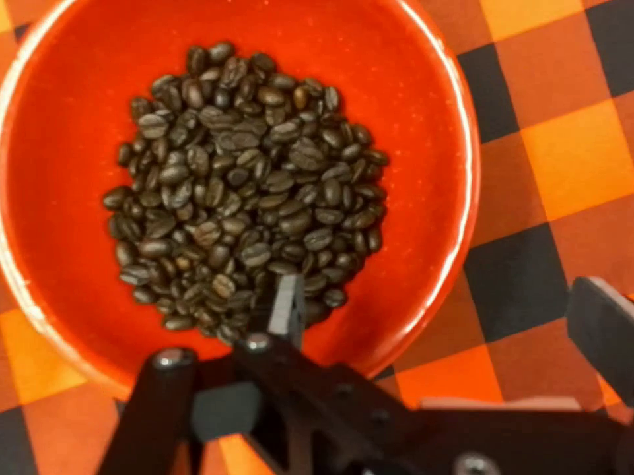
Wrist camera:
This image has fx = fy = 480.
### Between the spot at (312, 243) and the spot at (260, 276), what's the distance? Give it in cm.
2.4 cm

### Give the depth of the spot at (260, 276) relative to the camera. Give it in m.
0.188 m

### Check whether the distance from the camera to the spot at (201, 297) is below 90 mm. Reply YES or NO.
NO

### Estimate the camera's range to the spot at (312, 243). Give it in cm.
19.0 cm

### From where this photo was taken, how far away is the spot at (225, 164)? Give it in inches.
7.6 in

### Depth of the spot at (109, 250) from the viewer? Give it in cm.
19.8 cm

